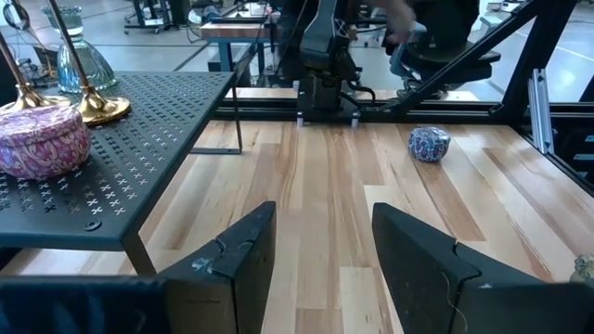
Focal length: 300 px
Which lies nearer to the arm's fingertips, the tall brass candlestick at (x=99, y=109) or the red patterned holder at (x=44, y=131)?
the red patterned holder

